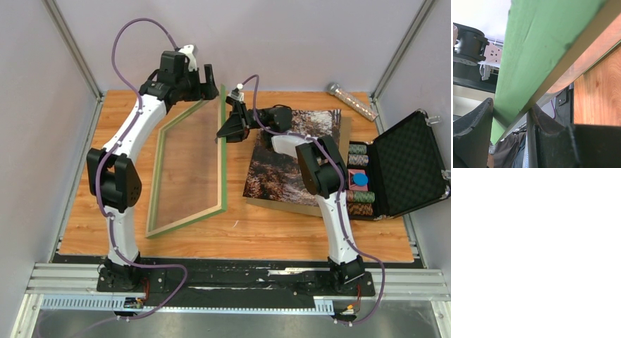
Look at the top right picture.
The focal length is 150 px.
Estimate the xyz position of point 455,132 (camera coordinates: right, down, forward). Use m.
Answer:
(-0.037, 0.022, 0.063)

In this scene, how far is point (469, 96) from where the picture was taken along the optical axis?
4.133 meters

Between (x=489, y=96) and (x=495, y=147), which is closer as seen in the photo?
(x=495, y=147)

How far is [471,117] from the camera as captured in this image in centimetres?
8.9

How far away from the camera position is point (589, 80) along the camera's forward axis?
0.449 metres

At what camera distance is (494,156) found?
115.7cm

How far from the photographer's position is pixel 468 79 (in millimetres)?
3972

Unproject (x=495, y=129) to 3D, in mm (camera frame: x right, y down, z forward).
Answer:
(-48, 52, 167)

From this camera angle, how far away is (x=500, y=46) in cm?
90.0

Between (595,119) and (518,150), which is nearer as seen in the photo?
(595,119)

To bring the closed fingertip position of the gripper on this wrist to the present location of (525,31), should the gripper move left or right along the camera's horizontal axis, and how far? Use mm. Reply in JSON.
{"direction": "right", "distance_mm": 24}

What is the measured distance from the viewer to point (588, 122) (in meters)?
0.407

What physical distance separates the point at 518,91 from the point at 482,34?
0.368 meters

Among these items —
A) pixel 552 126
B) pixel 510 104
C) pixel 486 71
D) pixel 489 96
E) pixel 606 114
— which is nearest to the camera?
pixel 552 126

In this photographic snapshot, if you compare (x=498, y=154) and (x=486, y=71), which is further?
(x=498, y=154)

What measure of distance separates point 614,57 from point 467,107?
14.309 ft

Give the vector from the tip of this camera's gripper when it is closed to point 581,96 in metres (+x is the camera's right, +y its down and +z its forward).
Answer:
(0.159, 0.020, 0.320)

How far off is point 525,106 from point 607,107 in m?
0.306

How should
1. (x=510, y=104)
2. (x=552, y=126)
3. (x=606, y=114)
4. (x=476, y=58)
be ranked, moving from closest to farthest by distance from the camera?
(x=552, y=126), (x=510, y=104), (x=606, y=114), (x=476, y=58)

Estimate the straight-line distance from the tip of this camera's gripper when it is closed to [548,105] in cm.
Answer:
56.8

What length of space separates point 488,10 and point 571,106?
58.3 cm

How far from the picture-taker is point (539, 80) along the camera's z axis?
0.250 feet

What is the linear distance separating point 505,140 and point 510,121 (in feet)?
4.074

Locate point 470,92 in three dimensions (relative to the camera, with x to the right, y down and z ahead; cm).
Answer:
(-191.4, 23.8, 408.8)

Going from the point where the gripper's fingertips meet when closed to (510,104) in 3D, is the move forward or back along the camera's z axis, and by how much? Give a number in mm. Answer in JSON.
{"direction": "back", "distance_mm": 41}

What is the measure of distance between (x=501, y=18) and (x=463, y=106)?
3947mm

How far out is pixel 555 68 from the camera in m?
0.067
